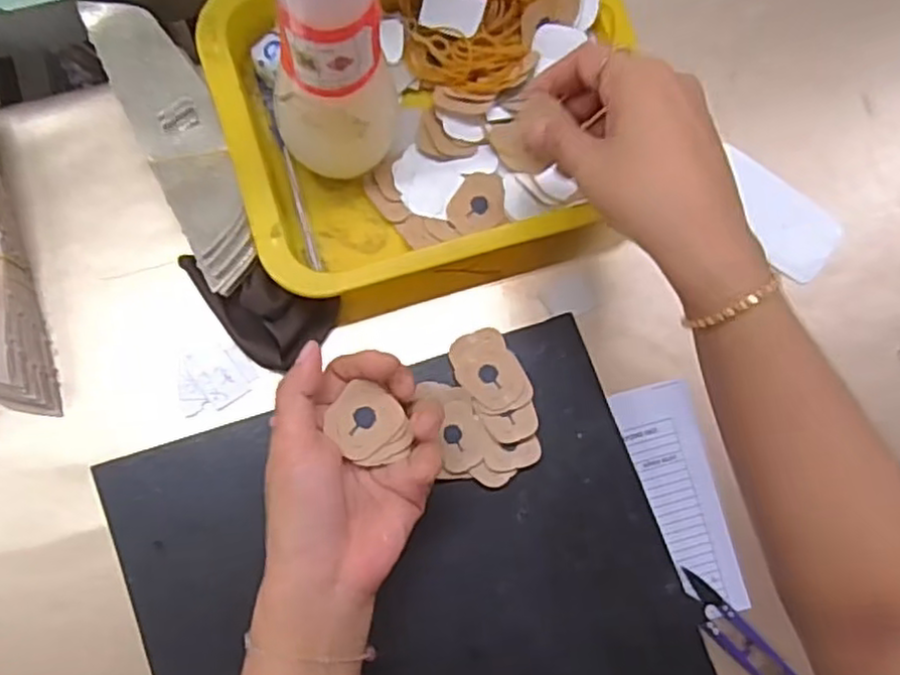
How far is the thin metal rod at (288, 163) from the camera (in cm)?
44.5
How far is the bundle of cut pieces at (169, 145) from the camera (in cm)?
42.8
